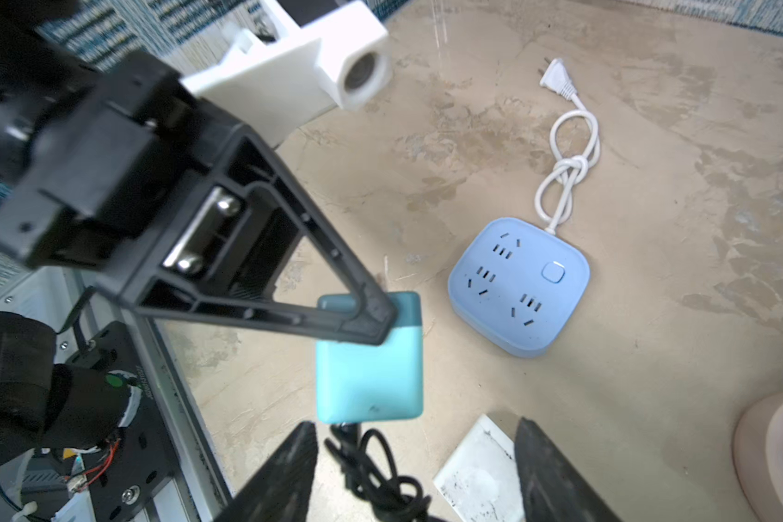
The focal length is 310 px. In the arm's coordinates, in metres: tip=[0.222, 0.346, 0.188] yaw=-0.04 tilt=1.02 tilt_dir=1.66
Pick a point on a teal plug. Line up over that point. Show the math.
Teal plug: at (369, 377)
Where the gripper would land: (457, 455)
Error right in the image: about -0.018 m
Error up in the image: about 0.021 m
Image right, in the arm's axes = (cos(yaw), sin(yaw)) = (cos(-0.04), sin(-0.04)) = (0.999, -0.040)
Image up, in the arm's axes = (-sin(yaw), cos(yaw)) = (0.040, 0.999)
Move = error right * image right + error up * image up = -0.018 * (0.999, -0.040) + 0.021 * (0.040, 0.999) = (-0.017, 0.022) m
New position = tip + move = (0.222, 0.346) + (-0.017, 0.022) = (0.205, 0.368) m
Distance to move = sqrt((-0.017)^2 + 0.022^2) = 0.028 m
Already lined up (within 0.02 m)? 0.028 >= 0.02, so no
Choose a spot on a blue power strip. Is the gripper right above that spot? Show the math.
Blue power strip: at (517, 284)
Where the gripper would land: (457, 455)
Error right in the image: about 0.060 m
Error up in the image: about 0.112 m
Image right, in the arm's axes = (cos(yaw), sin(yaw)) = (cos(-0.04), sin(-0.04)) = (0.999, -0.040)
Image up, in the arm's axes = (-sin(yaw), cos(yaw)) = (0.040, 0.999)
Move = error right * image right + error up * image up = 0.060 * (0.999, -0.040) + 0.112 * (0.040, 0.999) = (0.064, 0.109) m
New position = tip + move = (0.222, 0.346) + (0.064, 0.109) = (0.286, 0.455) m
Distance to move = sqrt(0.064^2 + 0.109^2) = 0.126 m
Lined up (within 0.02 m)? 0.126 >= 0.02, so no
